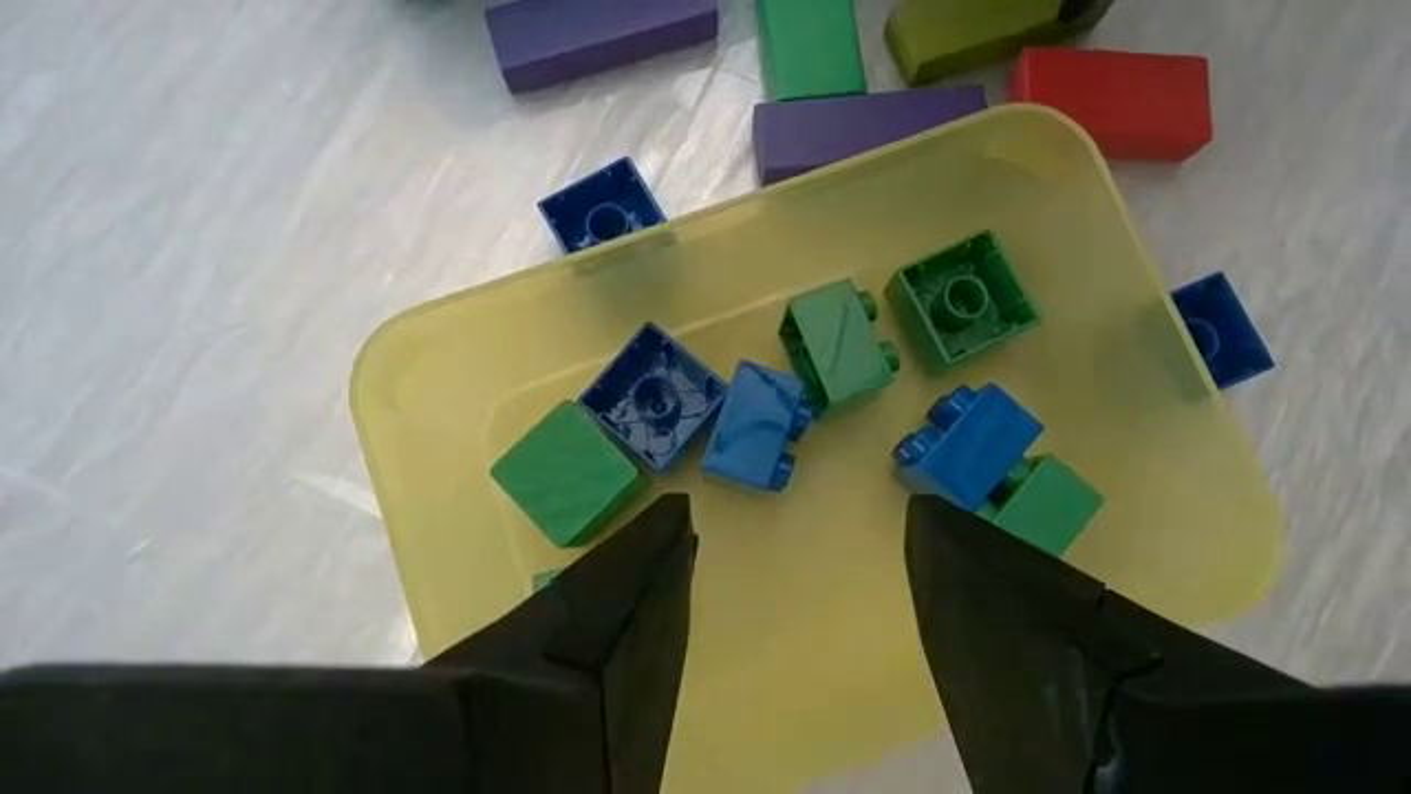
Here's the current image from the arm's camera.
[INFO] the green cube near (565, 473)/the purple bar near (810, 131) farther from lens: purple bar
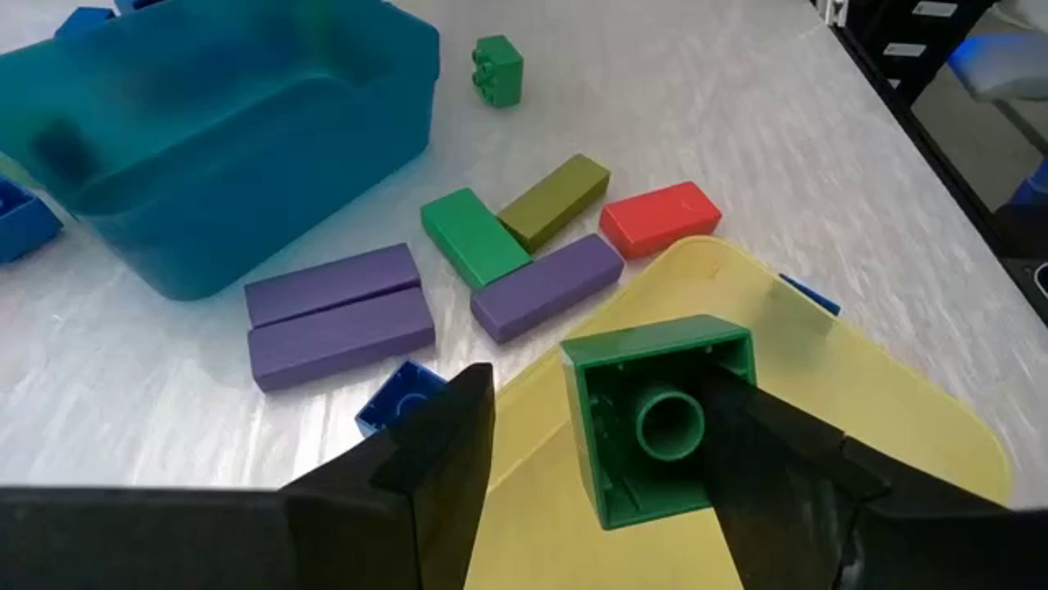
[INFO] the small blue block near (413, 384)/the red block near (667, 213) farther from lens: red block
